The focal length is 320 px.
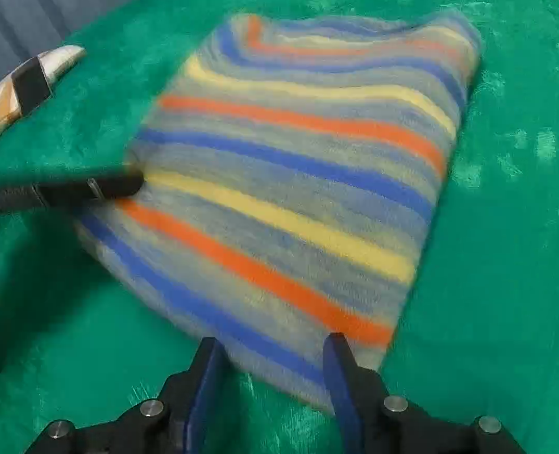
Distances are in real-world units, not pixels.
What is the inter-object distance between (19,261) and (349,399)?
0.715ft

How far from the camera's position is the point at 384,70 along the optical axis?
156 mm

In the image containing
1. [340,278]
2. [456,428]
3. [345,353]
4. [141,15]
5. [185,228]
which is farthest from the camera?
[141,15]

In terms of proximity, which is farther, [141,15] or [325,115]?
[141,15]

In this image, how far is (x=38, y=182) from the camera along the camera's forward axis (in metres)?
0.112

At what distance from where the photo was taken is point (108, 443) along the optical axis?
0.185 ft

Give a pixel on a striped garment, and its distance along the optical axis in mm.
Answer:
(307, 178), 132 mm

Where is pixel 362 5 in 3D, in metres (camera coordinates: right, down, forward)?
(0.090, -0.242, 0.278)

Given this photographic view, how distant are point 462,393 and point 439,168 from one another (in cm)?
8.9

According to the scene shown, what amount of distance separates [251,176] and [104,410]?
0.390 ft

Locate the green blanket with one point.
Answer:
(551, 220)

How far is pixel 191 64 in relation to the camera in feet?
0.686

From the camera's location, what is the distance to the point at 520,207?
0.113 metres

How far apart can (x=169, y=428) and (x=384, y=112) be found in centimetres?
14.5

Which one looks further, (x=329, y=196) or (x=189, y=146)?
(x=189, y=146)

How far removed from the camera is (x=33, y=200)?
0.113 meters

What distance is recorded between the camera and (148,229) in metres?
0.144

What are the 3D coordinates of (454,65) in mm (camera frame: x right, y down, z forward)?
(102, -98, 151)

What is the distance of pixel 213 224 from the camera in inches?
5.34
